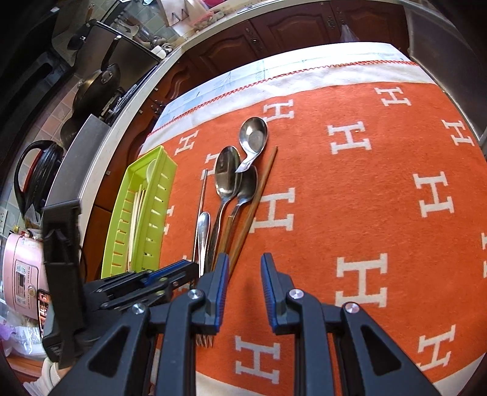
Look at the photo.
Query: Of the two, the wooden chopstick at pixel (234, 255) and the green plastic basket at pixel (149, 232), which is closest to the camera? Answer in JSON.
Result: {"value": "wooden chopstick"}
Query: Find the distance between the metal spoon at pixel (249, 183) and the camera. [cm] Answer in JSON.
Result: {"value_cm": 19.8}
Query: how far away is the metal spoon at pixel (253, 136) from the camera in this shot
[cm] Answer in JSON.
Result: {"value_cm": 22.6}
